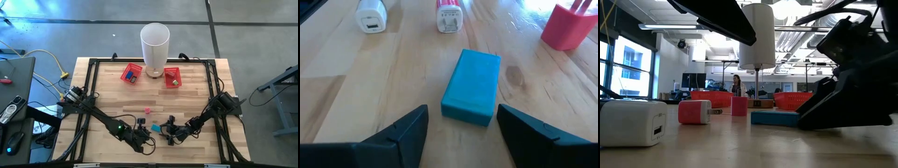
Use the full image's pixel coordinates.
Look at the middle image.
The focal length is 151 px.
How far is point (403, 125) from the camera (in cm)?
7.2
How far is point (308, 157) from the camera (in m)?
0.04
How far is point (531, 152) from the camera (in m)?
0.07
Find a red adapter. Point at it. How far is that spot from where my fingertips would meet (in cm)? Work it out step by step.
Where the fingertips would meet: at (466, 110), depth ≈ 10.9 cm
Red adapter: at (449, 14), depth ≈ 16.1 cm
Forward = object depth − fingertip depth = 16.1 − 10.9 = 5.2 cm
Right of the fingertips ≈ -1.4 cm
Down from the fingertips ≈ -9.2 cm
Total distance = √(forward² + right² + down²) = √(5.2² + (-1.4)² + (-9.2)²) = 10.7 cm
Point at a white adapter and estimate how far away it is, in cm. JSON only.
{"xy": [370, 17], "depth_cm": 15.9}
